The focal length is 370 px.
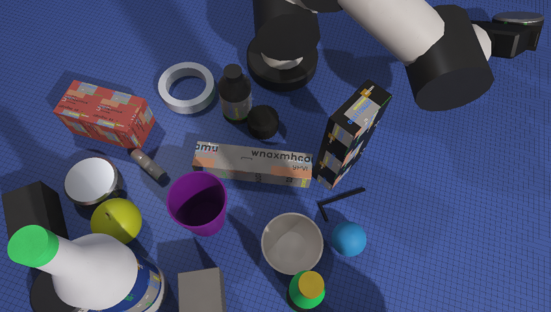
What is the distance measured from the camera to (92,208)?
0.598m

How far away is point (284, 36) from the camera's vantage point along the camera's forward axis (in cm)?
60.4

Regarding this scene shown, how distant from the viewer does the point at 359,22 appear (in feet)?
1.818

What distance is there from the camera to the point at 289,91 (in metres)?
0.725

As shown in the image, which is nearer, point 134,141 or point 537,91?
point 134,141

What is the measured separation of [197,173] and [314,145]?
23.1 cm

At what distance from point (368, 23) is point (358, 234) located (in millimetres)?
312

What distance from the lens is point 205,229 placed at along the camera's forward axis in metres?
0.522

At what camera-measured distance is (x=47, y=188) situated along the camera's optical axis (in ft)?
1.920

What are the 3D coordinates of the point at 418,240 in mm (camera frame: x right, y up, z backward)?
(233, -138, -601)

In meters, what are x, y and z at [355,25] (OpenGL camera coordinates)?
(0.175, 0.286, -0.808)

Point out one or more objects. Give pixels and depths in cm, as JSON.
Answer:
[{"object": "box", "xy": [349, 132], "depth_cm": 46.5}, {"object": "ball", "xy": [348, 238], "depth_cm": 54.7}, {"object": "hex key", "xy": [336, 199], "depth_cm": 62.3}, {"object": "can", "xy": [92, 182], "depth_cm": 59.3}]

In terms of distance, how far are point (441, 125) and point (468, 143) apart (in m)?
0.057

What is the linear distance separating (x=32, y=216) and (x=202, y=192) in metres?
0.247

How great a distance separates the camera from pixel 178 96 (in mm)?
713

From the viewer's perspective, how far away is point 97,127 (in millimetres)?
611

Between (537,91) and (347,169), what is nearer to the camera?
(347,169)
